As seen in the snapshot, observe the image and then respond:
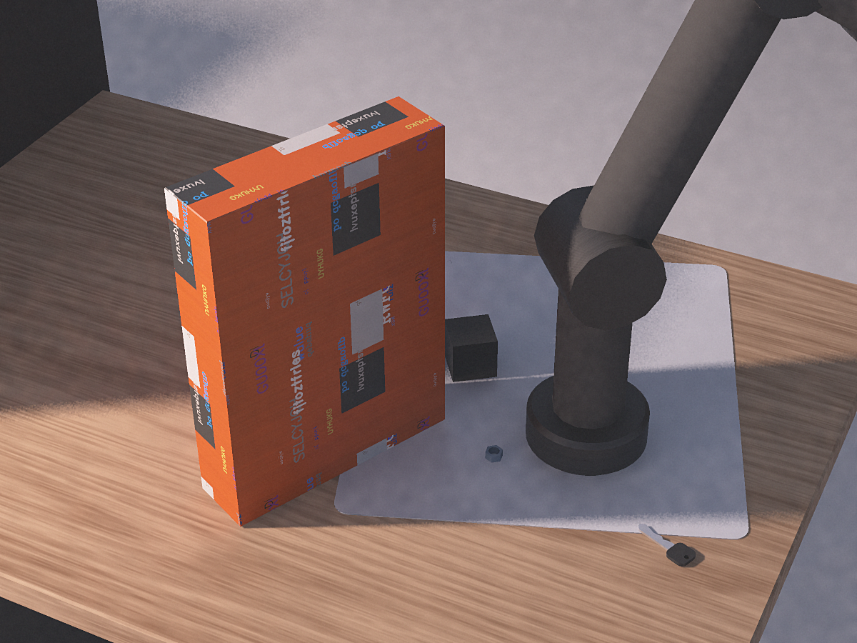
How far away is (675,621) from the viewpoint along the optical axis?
1.15 metres

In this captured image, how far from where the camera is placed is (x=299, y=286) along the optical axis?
3.723 ft

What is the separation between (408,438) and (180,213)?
318 millimetres

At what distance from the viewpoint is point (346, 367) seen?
1.21 metres

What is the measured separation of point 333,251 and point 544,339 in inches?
12.77

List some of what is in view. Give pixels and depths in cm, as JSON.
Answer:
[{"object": "cube", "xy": [470, 348], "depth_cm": 134.1}, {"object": "box", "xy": [313, 303], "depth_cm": 115.2}]

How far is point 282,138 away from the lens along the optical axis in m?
1.69

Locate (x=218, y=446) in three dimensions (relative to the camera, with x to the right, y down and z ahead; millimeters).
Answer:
(-159, 95, 1194)

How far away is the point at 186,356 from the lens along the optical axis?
1173 millimetres

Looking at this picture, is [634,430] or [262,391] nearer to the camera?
[262,391]

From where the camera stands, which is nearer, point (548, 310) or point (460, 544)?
point (460, 544)

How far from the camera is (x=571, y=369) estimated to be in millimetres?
1230

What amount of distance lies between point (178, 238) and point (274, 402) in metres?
0.15

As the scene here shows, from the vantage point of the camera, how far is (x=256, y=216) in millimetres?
1076

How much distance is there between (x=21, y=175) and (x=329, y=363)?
0.58m

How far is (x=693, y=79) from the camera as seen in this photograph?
109.2 centimetres

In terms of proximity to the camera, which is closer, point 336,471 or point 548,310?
point 336,471

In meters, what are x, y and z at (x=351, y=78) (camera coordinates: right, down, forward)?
(-0.180, -0.563, 3.675)
